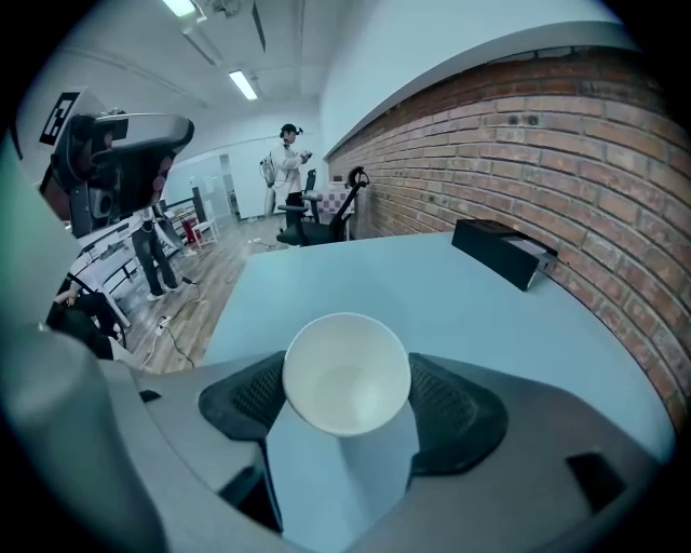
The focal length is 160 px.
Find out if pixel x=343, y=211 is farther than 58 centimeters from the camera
yes
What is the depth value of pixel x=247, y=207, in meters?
approx. 3.992 meters
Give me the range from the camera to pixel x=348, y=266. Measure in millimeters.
approx. 364 millimeters
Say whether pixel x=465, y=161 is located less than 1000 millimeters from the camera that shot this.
yes
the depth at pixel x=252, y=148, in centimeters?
approx. 312.7 centimeters
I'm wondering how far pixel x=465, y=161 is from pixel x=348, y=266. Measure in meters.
approx. 0.665 meters
